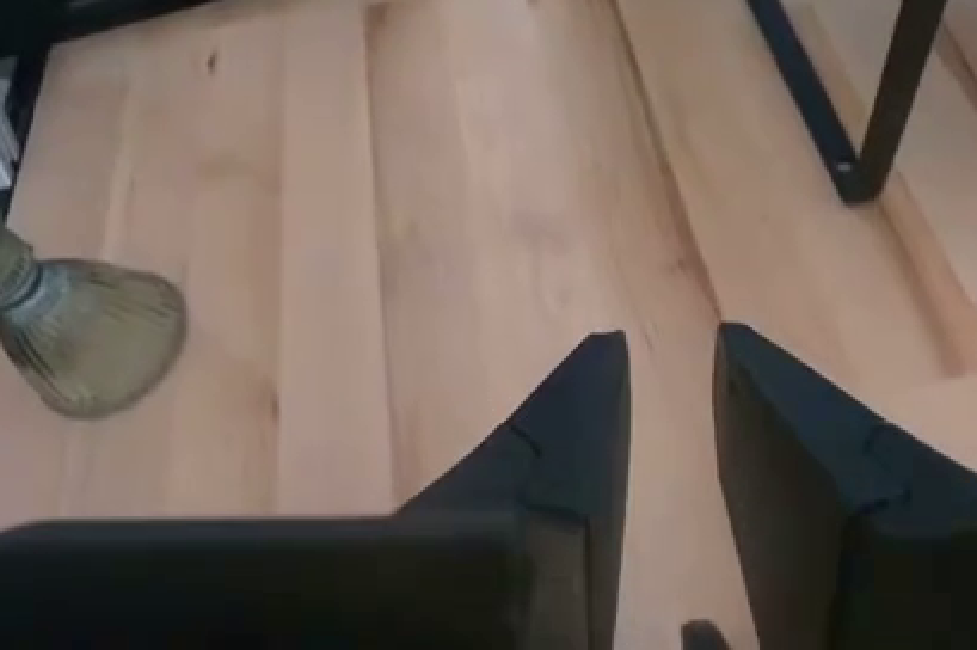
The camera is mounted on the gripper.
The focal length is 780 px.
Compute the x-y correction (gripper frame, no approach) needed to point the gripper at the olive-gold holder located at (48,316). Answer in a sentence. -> You'd move 0.226 m to the left and 0.083 m down.
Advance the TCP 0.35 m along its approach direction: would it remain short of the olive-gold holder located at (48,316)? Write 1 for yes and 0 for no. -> 0
